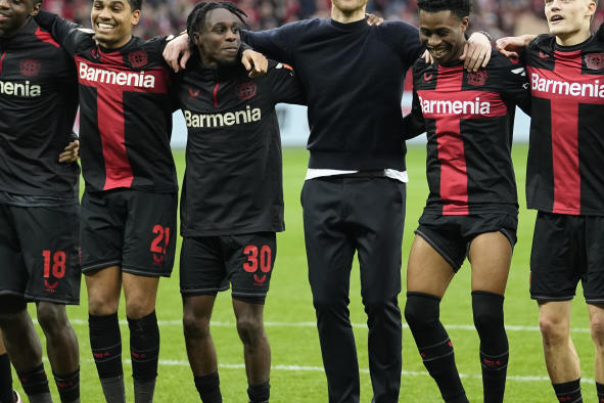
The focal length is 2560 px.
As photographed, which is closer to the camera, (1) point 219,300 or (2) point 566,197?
(2) point 566,197

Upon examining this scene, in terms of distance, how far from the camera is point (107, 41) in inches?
510

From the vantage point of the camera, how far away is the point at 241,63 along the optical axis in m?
12.9

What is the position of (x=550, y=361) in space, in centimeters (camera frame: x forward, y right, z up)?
(1212, 118, -76)

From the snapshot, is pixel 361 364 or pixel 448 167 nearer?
pixel 448 167

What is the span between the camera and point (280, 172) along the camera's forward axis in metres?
13.2

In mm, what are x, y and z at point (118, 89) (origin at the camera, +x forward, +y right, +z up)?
(12948, -927, 564)

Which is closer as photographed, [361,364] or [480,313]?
[480,313]

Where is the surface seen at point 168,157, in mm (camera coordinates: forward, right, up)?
(13187, -687, 228)

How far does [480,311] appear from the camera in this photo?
12121 mm

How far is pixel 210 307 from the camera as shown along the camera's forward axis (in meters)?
12.8

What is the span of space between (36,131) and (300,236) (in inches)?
670

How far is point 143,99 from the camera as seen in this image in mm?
12977

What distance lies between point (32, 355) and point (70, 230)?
693 millimetres

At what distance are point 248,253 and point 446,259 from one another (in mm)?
989

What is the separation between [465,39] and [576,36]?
0.65 meters

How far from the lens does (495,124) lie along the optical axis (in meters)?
12.3

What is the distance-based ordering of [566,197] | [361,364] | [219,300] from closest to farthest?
[566,197] < [361,364] < [219,300]

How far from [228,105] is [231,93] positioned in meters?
0.07

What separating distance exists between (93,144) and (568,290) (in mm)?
2597

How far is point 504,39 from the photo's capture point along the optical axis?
1281cm

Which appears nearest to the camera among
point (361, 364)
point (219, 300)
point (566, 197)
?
point (566, 197)

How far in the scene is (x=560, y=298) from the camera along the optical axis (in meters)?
12.0
